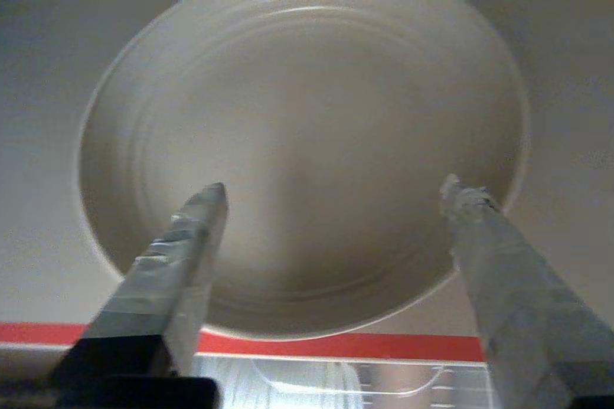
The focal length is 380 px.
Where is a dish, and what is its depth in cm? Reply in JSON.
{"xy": [306, 159], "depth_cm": 19.7}
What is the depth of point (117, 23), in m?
0.261
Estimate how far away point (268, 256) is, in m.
0.176
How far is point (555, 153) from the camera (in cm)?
17.8
